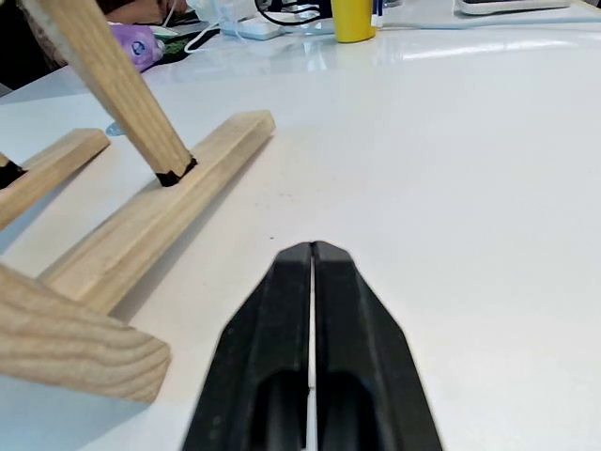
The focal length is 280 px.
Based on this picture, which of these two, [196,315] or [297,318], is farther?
[196,315]

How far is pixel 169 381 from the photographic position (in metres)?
0.13

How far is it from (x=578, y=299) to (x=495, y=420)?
2.70 inches

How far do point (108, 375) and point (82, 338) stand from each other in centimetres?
1.8

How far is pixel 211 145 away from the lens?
0.22 m

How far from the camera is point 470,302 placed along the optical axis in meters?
0.13

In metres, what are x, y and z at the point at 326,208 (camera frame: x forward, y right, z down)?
(0.192, 0.015, -0.021)

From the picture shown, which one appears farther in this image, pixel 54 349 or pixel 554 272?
pixel 554 272

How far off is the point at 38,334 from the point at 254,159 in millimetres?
198

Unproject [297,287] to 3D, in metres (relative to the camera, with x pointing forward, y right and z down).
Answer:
(0.073, -0.002, 0.012)

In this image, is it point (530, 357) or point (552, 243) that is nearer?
point (530, 357)

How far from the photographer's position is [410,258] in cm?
15.3

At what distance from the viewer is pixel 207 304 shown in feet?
0.51

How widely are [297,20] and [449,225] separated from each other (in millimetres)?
650

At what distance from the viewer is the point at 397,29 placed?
0.48 meters

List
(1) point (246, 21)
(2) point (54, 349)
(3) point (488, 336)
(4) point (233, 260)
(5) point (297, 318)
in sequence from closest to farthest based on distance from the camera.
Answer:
(5) point (297, 318) < (2) point (54, 349) < (3) point (488, 336) < (4) point (233, 260) < (1) point (246, 21)

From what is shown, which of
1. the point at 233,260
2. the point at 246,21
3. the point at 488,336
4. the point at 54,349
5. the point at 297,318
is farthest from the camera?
the point at 246,21

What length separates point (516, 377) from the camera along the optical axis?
108mm

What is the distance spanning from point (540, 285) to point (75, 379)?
0.625ft

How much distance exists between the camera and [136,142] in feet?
0.54

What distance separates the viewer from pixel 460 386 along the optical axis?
4.30 inches

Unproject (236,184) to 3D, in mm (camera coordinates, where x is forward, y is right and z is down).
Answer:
(230, -55, -45)

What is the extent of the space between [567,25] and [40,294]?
60.6 cm
